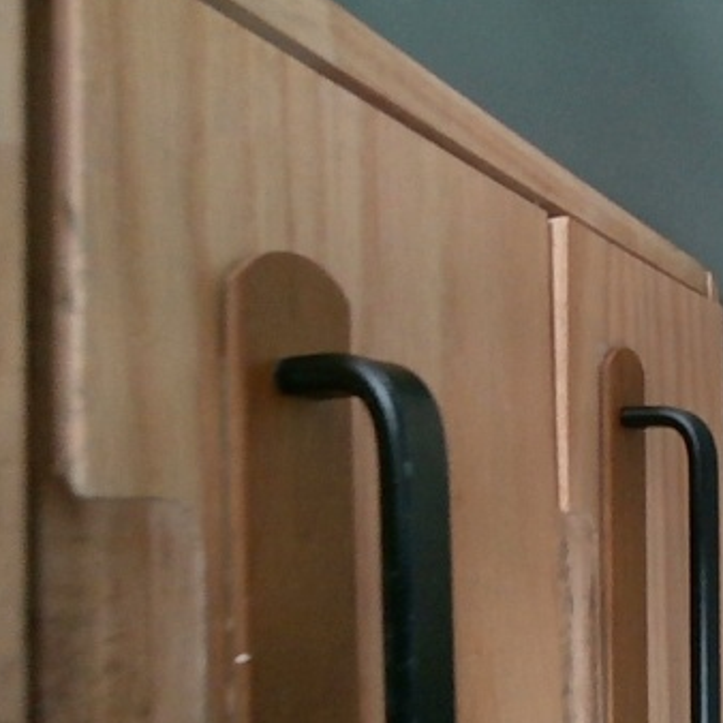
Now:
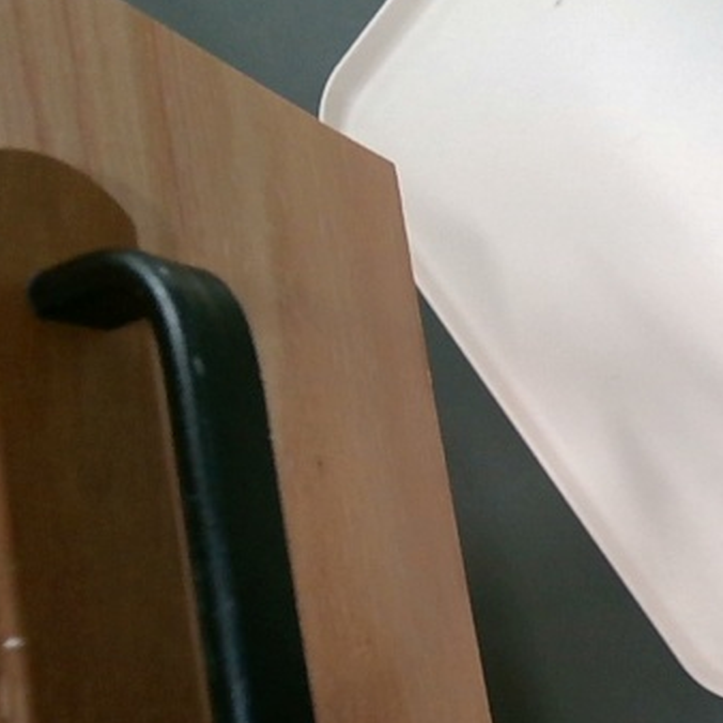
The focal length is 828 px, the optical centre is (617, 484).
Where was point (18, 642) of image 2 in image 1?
moved
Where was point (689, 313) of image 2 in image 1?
out of view
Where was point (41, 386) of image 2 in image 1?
moved
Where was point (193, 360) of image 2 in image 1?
moved
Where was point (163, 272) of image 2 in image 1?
moved
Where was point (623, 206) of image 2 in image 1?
out of view
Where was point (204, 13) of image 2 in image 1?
out of view
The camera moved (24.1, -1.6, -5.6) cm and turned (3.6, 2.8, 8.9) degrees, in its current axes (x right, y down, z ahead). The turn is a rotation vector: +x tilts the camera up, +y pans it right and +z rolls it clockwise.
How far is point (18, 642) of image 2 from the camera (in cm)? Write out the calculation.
In image 1: it moved, so can't triangulate
Depth ≈ 12.1 cm
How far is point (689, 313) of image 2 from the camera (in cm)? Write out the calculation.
In image 1: out of view, so can't triangulate
Depth ≈ 35.9 cm
